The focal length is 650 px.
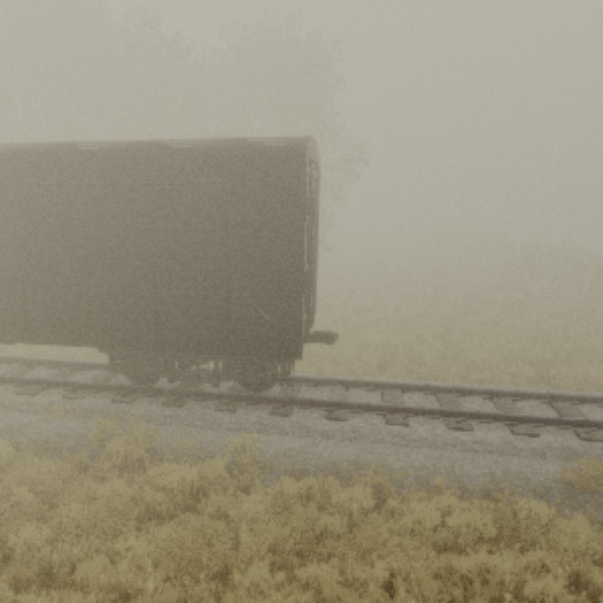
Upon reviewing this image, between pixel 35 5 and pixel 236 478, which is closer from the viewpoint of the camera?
pixel 236 478

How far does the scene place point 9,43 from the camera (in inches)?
1239

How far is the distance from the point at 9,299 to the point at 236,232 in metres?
4.67

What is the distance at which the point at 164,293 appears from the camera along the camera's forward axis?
1150 centimetres

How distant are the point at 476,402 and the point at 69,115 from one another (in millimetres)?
28150

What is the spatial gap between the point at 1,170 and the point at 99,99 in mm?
23734

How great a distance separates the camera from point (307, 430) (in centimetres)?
1145

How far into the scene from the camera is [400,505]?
9.47 meters

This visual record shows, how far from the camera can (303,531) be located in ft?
27.5

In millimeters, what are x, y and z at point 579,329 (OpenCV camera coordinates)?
(8444, 904, 21797)

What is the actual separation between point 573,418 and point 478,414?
1.51 m

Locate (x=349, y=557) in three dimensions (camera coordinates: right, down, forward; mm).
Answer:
(528, 3046, 7792)

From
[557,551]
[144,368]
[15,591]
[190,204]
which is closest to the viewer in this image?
[15,591]

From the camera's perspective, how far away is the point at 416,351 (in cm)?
1811

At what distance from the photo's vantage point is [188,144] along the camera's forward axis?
11.2 m

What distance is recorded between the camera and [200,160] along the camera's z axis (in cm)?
1110

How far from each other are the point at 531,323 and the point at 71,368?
56.3ft

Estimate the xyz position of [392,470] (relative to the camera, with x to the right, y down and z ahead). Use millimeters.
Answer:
(1337, 2639, 10333)

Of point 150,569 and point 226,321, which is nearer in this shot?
point 150,569

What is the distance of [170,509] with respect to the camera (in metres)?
9.07

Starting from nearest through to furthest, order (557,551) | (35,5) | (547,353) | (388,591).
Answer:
(388,591)
(557,551)
(547,353)
(35,5)

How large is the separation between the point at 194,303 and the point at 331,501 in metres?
4.32

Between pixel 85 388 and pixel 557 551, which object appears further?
pixel 85 388
